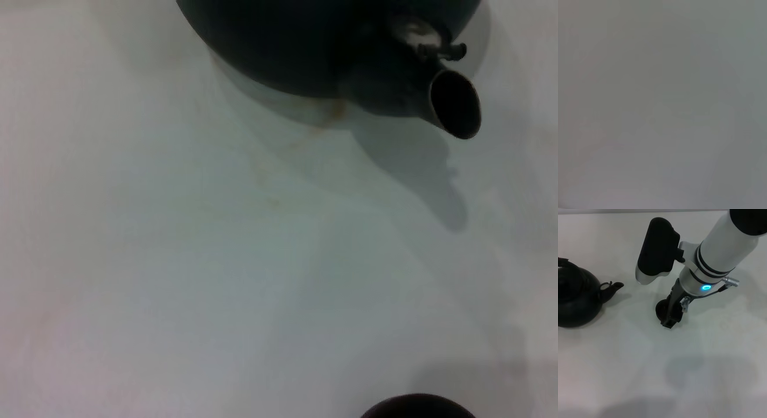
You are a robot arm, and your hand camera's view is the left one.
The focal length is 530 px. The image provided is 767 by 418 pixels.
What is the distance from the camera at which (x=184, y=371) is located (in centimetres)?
19.7

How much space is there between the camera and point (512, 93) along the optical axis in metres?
0.247

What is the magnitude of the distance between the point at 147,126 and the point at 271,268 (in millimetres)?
82

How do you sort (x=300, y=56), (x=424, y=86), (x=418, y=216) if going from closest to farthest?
(x=424, y=86) < (x=300, y=56) < (x=418, y=216)

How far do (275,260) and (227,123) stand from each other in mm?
65

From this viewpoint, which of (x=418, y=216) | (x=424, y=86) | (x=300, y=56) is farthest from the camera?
(x=418, y=216)

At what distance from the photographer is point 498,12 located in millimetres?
261

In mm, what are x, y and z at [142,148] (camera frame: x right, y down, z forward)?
(-60, -26, 225)

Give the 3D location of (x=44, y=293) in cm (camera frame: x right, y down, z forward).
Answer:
(-9.1, 3.2, 20.3)

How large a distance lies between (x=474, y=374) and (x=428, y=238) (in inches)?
2.20

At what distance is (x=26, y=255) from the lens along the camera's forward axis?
0.679ft

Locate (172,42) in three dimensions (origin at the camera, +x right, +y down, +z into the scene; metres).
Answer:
(-0.051, -0.077, 0.243)

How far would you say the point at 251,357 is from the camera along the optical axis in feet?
0.658

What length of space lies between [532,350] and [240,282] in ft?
0.387

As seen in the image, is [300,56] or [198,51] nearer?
[300,56]

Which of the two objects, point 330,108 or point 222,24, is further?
point 330,108

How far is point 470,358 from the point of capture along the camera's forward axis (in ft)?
0.677

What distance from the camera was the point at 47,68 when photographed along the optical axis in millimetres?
234

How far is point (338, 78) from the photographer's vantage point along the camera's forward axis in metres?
0.188

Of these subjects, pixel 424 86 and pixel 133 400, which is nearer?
pixel 424 86

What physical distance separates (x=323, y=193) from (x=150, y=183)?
73mm

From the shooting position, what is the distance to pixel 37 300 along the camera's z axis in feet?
0.662
